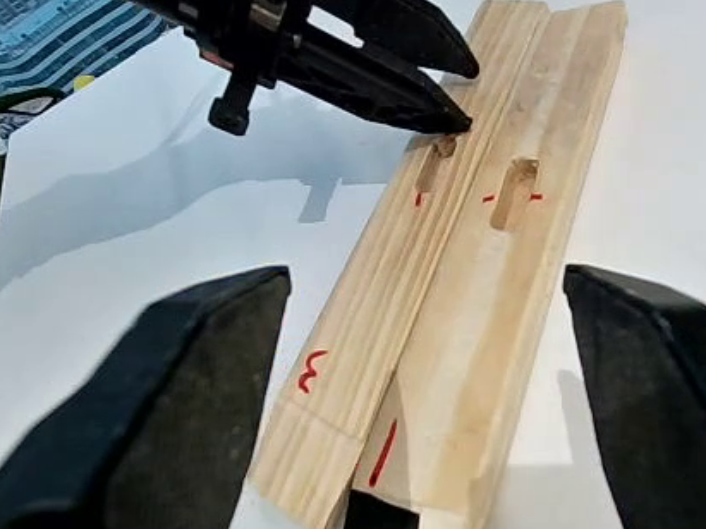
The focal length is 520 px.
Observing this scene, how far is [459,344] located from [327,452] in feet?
0.171

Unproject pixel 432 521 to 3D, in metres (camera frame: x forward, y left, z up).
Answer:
(0.139, -0.021, -0.068)

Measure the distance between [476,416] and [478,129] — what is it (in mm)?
117

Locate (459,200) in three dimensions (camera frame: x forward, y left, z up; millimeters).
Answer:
(193, -40, 24)

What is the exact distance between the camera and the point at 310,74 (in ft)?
0.626

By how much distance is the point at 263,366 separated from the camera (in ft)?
0.306

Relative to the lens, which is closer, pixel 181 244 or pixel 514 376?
pixel 514 376

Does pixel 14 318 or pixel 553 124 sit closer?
pixel 553 124

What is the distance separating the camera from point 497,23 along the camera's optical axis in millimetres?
241

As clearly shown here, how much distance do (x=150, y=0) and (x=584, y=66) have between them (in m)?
0.167

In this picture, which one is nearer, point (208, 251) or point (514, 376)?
point (514, 376)

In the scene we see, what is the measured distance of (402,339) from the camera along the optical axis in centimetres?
17.2

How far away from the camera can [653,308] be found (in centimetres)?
6.6

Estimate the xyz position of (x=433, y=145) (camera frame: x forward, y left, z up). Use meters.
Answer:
(0.216, -0.034, 0.050)

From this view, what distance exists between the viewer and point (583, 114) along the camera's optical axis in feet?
0.618

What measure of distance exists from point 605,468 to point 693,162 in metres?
0.143

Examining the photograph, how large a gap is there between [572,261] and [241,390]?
0.133 m

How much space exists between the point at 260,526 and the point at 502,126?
16.9 cm

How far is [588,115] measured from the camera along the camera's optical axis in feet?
0.613

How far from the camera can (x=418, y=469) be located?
5.84 inches

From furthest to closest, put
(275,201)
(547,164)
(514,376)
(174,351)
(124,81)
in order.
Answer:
(124,81), (275,201), (547,164), (514,376), (174,351)

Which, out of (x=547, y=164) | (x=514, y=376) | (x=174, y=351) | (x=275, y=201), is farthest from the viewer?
(x=275, y=201)

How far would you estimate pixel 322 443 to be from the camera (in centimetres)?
16.7
